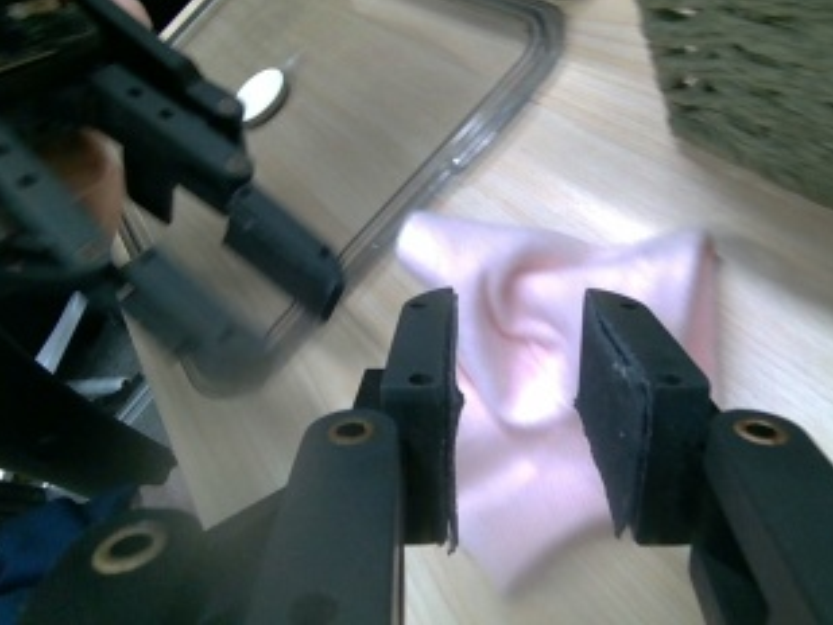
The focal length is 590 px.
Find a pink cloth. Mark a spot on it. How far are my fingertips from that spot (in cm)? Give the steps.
Where the fingertips would meet: at (514, 333), depth ≈ 11.2 cm
Pink cloth: at (518, 270), depth ≈ 17.6 cm
Forward = object depth − fingertip depth = 17.6 − 11.2 = 6.4 cm
Right of the fingertips ≈ 0.6 cm
Down from the fingertips ≈ -1.5 cm
Straight-line distance = √(forward² + right² + down²) = √(6.4² + 0.6² + (-1.5)²) = 6.6 cm
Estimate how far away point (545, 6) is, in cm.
23.0
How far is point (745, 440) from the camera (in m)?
0.07
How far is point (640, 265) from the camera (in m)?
0.16
